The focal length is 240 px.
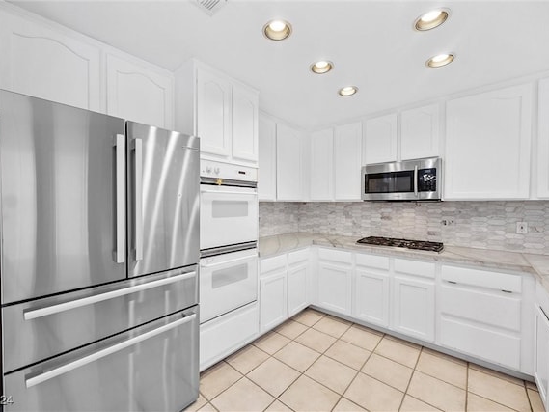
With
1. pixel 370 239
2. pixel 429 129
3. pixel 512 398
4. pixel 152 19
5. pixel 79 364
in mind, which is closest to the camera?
pixel 79 364

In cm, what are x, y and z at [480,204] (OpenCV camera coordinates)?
(207, -2, 250)

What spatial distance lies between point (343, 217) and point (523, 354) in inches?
80.3

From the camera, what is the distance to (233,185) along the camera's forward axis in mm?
2027

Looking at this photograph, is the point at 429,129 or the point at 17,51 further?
the point at 429,129

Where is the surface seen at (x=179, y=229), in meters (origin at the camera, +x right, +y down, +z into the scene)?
(-0.61, 0.15, 1.54)

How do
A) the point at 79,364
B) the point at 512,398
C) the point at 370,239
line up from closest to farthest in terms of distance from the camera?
1. the point at 79,364
2. the point at 512,398
3. the point at 370,239

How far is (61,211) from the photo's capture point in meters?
1.08

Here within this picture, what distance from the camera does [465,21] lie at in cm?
142

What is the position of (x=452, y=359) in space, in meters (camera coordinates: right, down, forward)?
(1.54, 1.34, 2.16)

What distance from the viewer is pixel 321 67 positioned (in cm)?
190

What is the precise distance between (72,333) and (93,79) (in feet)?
4.86

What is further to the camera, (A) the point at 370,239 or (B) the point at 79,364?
(A) the point at 370,239

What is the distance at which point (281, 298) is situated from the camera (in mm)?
2544

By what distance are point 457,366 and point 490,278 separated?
2.60 ft

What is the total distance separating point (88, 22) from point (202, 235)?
1.47 metres

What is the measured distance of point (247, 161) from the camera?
7.09 feet

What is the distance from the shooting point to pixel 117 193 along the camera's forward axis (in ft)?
4.05

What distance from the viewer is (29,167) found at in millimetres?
1004

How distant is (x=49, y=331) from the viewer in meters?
1.06

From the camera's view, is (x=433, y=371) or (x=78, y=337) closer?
(x=78, y=337)

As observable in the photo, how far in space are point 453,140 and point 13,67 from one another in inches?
129

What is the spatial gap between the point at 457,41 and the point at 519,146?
1134 millimetres
